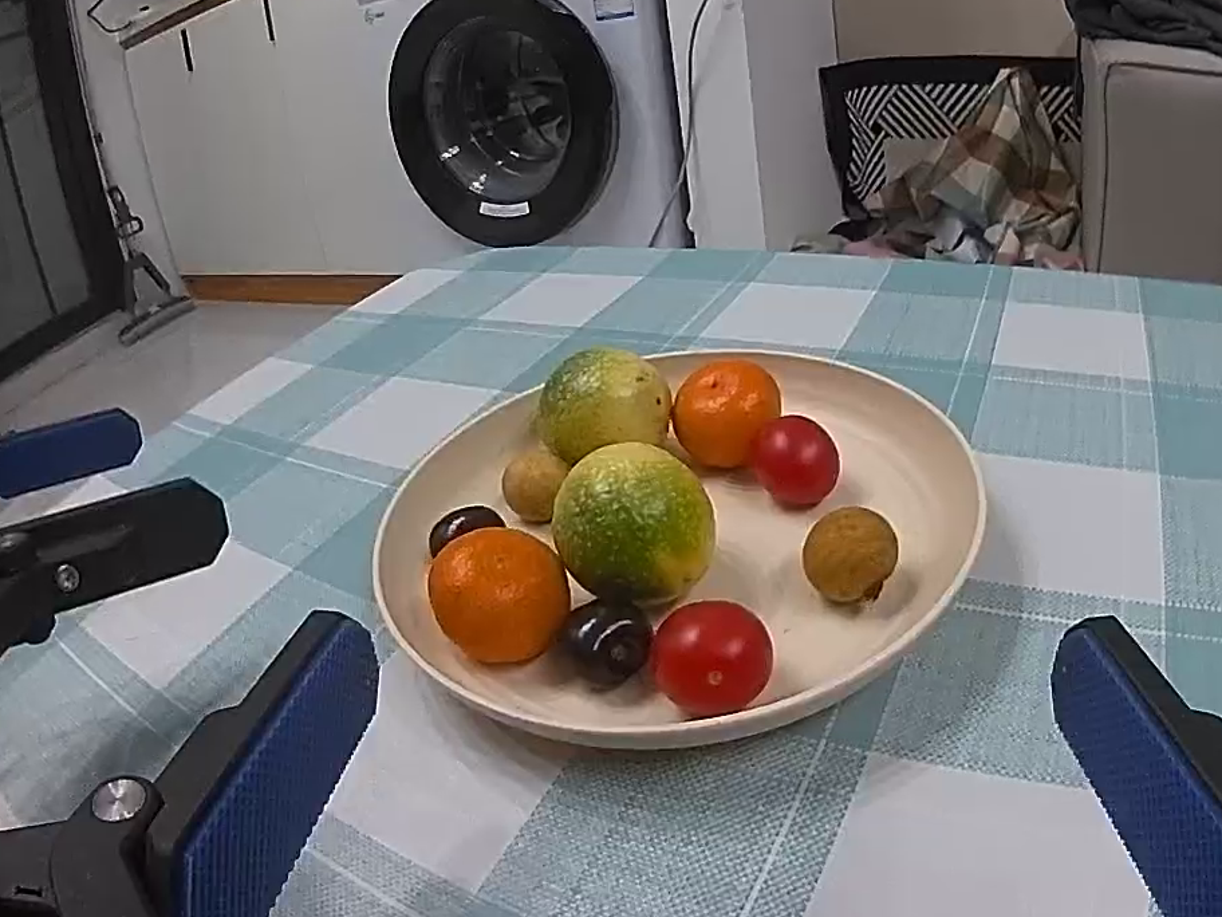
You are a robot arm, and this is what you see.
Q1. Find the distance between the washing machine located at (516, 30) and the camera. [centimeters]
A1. Roughly 123.6 centimeters

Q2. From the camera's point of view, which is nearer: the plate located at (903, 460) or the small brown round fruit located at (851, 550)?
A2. The small brown round fruit

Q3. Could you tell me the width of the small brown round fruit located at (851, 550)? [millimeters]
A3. Roughly 27 millimeters

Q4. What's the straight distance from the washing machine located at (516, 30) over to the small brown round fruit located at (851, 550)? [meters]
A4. Roughly 1.256 meters

